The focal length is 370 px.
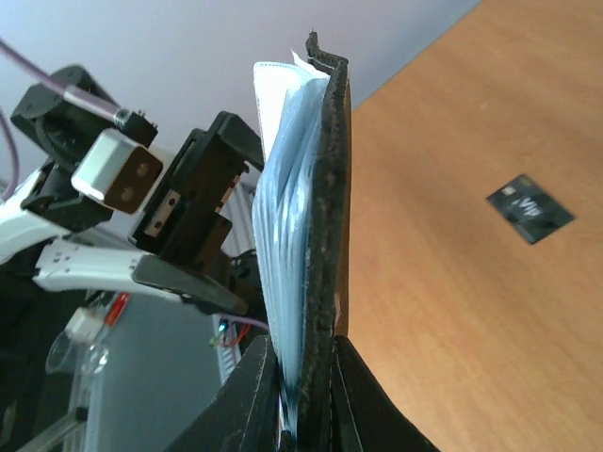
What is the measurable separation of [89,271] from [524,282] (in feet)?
1.759

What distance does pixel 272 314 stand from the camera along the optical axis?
0.078 metres

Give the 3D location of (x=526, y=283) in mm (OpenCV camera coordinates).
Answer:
(244, 65, 395)

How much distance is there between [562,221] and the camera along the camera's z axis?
401 millimetres

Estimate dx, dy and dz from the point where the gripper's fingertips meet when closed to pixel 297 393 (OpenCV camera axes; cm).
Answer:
(-0.1, 0.0, -2.1)

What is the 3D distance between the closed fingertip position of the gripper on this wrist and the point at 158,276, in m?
0.182

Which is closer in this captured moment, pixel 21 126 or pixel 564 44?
pixel 21 126

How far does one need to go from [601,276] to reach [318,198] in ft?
1.375

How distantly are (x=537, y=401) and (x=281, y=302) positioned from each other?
15.08 inches

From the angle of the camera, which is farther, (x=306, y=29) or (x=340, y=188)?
(x=306, y=29)

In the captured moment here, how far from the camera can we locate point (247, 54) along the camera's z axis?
660 mm

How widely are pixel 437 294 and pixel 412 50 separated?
1.723 ft

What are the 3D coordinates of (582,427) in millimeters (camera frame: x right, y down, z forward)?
(246, 176, 318)

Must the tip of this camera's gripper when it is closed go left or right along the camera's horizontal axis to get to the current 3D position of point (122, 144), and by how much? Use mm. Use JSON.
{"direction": "left", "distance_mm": 101}

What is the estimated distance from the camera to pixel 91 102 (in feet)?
0.804

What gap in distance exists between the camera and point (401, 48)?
0.730 m

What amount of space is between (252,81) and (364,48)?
0.225m

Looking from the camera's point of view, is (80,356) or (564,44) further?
(80,356)

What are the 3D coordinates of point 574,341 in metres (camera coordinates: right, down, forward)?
(0.262, 0.112, 0.348)

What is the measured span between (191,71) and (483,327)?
0.603 metres

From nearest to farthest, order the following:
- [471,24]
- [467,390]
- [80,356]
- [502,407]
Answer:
[502,407] → [467,390] → [471,24] → [80,356]

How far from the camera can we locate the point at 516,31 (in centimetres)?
56.1

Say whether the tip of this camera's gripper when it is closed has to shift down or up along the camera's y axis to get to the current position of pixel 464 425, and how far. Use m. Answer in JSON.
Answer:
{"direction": "down", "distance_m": 0.170}

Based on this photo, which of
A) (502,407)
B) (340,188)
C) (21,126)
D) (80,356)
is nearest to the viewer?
(340,188)

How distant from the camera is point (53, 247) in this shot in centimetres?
50.8

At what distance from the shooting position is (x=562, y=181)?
420 millimetres

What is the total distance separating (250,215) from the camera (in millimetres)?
753
